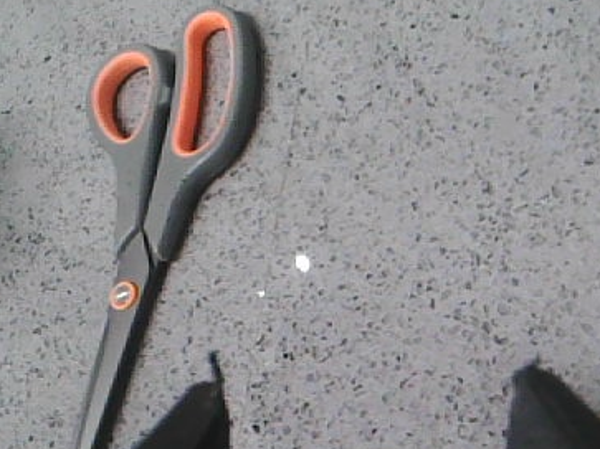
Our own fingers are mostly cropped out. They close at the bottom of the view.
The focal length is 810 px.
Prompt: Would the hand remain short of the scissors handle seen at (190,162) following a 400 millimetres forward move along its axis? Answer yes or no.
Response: no

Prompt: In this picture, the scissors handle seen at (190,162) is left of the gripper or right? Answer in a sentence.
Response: Compared with the jaws, the scissors handle seen at (190,162) is off to the left.

